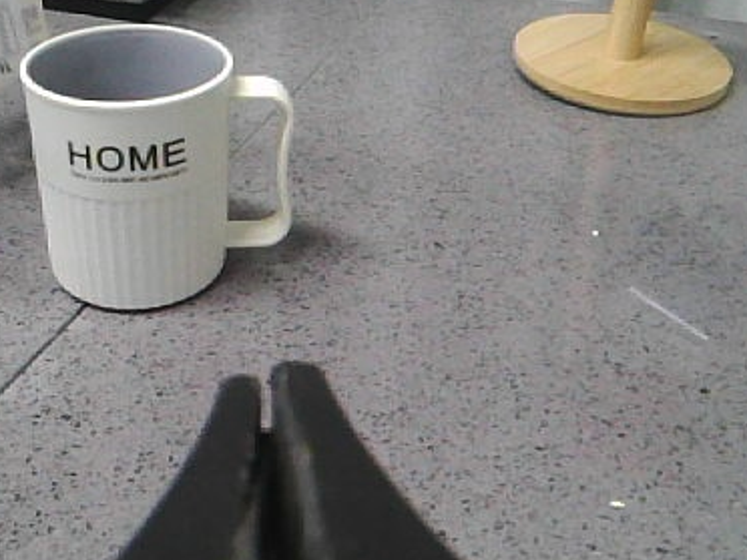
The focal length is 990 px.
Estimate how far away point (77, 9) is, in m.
0.701
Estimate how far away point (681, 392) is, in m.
0.367
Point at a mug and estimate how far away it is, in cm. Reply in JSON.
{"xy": [103, 107], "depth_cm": 35.3}
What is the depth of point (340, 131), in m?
0.548
